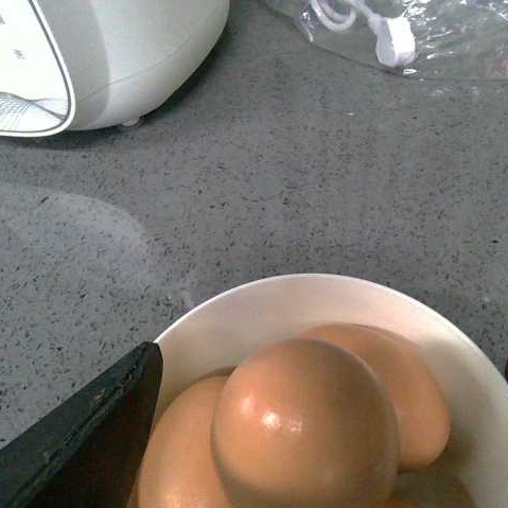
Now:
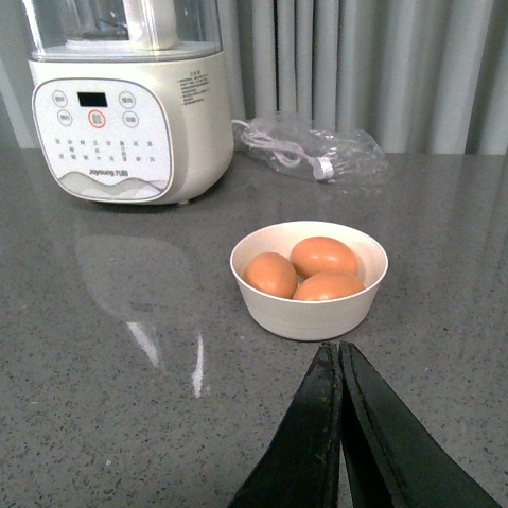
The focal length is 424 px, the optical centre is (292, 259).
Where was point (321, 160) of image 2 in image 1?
[394, 27]
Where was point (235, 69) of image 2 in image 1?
out of view
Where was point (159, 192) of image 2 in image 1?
[59, 121]
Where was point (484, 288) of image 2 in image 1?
out of view
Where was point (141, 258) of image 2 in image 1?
[15, 278]
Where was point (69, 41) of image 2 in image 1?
out of view
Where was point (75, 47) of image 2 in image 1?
out of view
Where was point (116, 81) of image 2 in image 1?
out of view
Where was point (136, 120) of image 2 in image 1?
out of view
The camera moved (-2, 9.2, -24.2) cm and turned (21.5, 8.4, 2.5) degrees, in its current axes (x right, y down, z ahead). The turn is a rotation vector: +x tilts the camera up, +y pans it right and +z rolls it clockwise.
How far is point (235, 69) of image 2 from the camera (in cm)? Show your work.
Same point in image 1: out of view, so can't triangulate
Depth ≈ 65.6 cm
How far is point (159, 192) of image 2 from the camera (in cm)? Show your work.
Same point in image 1: (59, 121)
Lens distortion: small
With the camera's turn undone = (59, 121) rotated by (-21.5, -8.4, -2.5) degrees = (-19, 292)
Disparity in x = -19 - 159 = -178 px
Pixels from centre = -19 - 292 = -311 px
Depth = (focal length * move right - pixels from centre * move ahead) / disparity = (424 * (-2) - (-311) * (-24.2)) / (-178) = (-848 - 7526.2) / (-178) = -8374.2 / (-178) = 47.0 cm
